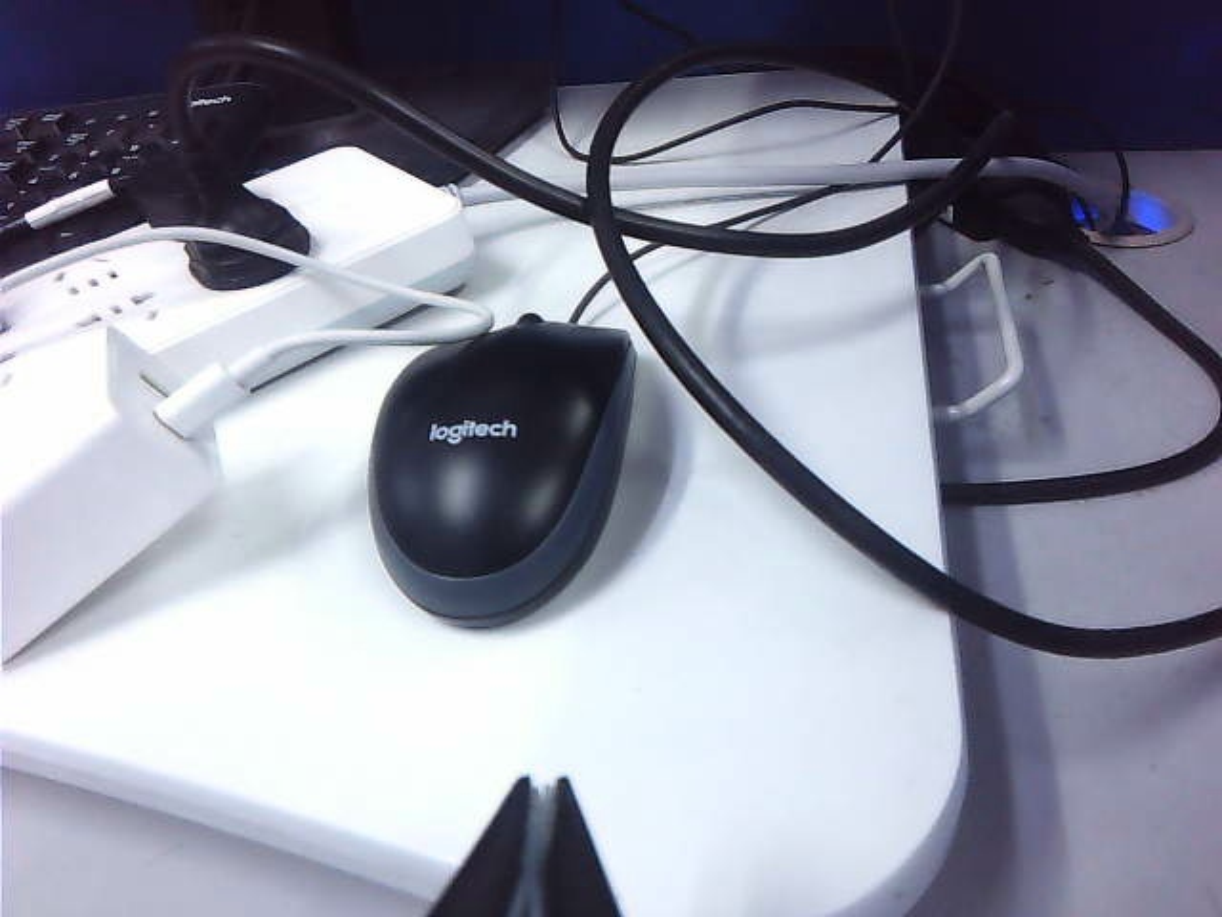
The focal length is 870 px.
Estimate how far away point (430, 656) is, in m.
0.188
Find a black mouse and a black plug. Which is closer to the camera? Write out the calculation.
Black mouse: at (501, 469), depth ≈ 18.7 cm
Black plug: at (245, 264), depth ≈ 26.7 cm
Compare the depths: 18.7 < 26.7
Closer: black mouse
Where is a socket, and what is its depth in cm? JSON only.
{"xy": [365, 218], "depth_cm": 29.8}
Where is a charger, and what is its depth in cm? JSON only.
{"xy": [86, 497], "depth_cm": 18.7}
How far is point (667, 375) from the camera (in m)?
0.263
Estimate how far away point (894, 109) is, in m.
0.426
